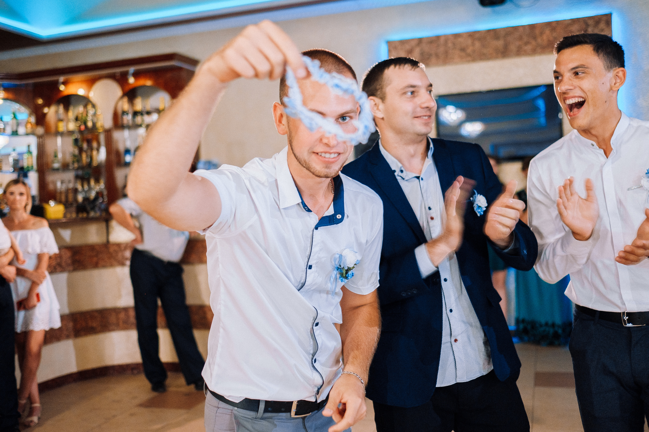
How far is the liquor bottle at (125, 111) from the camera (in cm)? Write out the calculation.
Endpoints: (125, 96), (125, 126)
Physical size ≈ 32.3 cm
Size in the image = 126 - 96 = 30 px
Focal length ≈ 630 px
Distance = focal length · physical size / size in the image = 630 · 32.3 / 30 = 678.3 cm
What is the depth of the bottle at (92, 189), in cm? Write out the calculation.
Endpoints: (93, 177), (91, 200)
Physical size ≈ 26.2 cm
Size in the image = √((93 - 91)² + (200 - 177)²) = 23 px
Distance = focal length · physical size / size in the image = 630 · 26.2 / 23 = 717.7 cm
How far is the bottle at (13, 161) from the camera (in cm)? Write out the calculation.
Endpoints: (12, 148), (18, 171)
Physical size ≈ 27.7 cm
Size in the image = √((18 - 12)² + (171 - 148)²) = 24 px
Distance = focal length · physical size / size in the image = 630 · 27.7 / 24 = 727.1 cm
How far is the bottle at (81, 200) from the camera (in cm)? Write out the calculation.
Endpoints: (79, 179), (82, 217)
Physical size ≈ 40.4 cm
Size in the image = √((82 - 79)² + (217 - 179)²) = 38 px
Distance = focal length · physical size / size in the image = 630 · 40.4 / 38 = 669.8 cm
